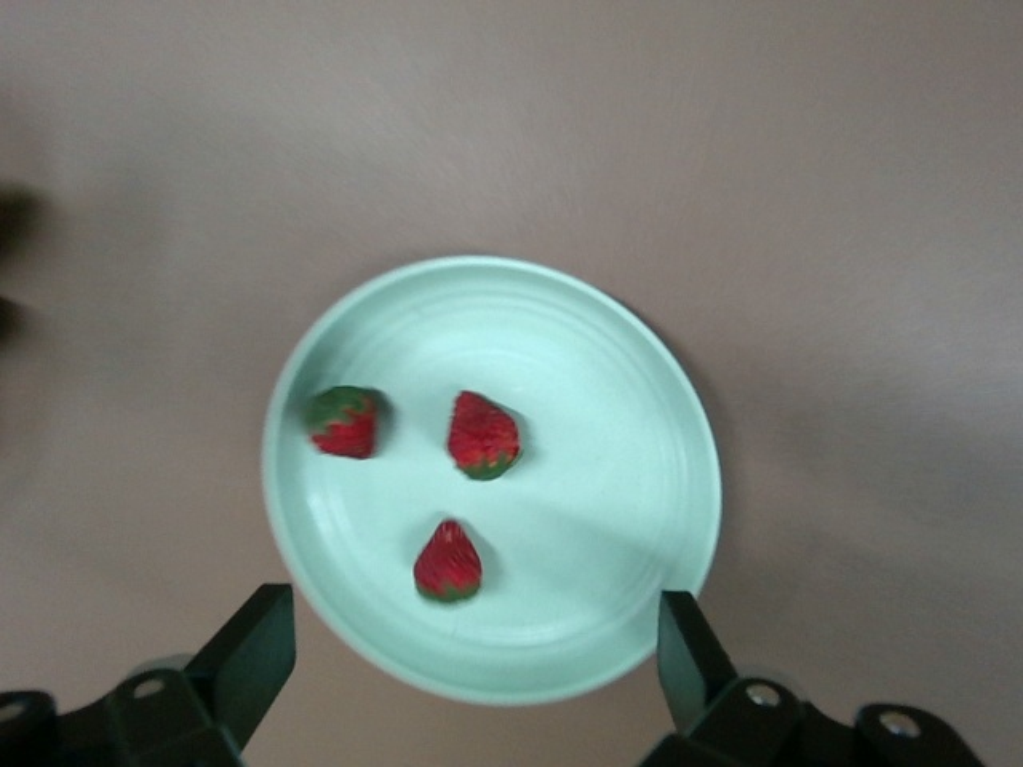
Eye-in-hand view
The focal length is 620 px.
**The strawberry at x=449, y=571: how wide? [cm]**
Just about 3.0 centimeters.

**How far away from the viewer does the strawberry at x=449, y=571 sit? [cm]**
28.3 centimeters or so.

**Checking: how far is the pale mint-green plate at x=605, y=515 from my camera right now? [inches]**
Depth: 10.8 inches.

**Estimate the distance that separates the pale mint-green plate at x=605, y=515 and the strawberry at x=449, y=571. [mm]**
It's about 75 millimeters.

